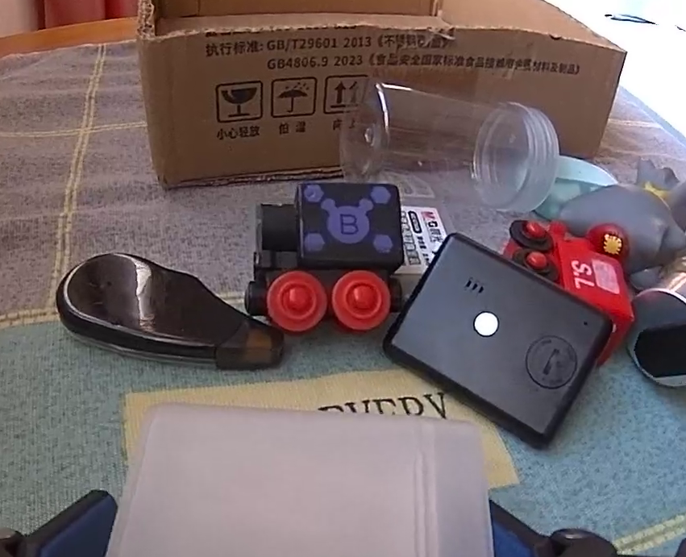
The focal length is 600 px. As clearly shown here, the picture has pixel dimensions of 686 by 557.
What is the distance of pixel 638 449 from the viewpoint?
191 mm

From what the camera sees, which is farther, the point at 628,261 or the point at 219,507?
the point at 628,261

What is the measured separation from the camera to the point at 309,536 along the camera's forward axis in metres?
0.112

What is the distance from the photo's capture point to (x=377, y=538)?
0.113 m

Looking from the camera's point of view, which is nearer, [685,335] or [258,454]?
[258,454]

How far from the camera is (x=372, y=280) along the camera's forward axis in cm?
19.7

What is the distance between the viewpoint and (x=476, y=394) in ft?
0.629

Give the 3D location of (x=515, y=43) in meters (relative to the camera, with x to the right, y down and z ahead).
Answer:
(0.085, -0.115, 0.269)

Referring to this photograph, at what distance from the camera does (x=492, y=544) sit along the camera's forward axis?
11.4 cm

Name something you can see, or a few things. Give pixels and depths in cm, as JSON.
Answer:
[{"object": "open cardboard box", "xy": [376, 51], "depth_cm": 25.4}, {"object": "black toy train", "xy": [336, 244], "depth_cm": 19.8}, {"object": "black case", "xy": [151, 317], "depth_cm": 19.7}, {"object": "white translucent plastic box", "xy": [304, 526], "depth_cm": 11.4}]

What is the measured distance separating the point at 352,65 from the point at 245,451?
0.188m

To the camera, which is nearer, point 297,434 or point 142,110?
point 297,434

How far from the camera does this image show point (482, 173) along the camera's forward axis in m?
0.263

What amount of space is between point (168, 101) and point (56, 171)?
0.272ft

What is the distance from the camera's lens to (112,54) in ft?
1.306

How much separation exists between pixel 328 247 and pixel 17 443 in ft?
0.394

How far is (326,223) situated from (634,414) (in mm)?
133

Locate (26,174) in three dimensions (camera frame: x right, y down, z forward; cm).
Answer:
(-15.8, -5.7, 27.3)
